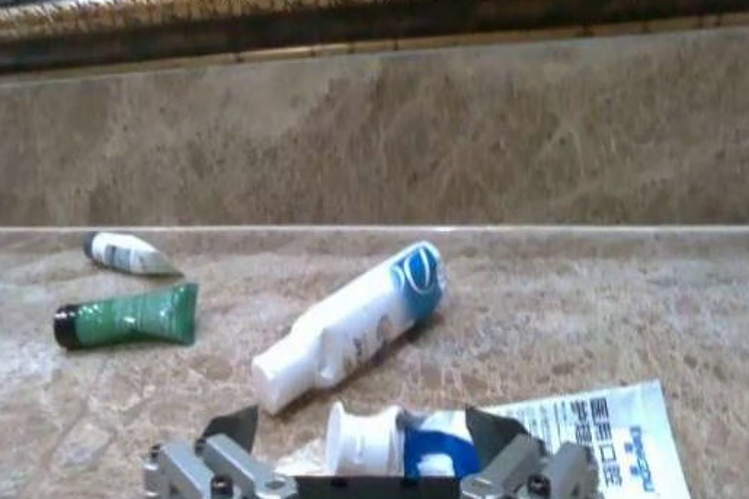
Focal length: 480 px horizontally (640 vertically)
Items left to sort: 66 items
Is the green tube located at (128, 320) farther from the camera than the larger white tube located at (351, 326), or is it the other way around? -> The green tube.
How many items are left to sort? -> There are 66 items left to sort.
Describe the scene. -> Several tubes and containers, in white, blue and green, lie on a brownish stone-look surface with a matching wall behind it. A printed white packet lies at the lower right. The gripper's two jaws are visible at the bottom edge.
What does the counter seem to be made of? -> Marble or similar stone
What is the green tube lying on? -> The green tube is lying on the stone-look counter.
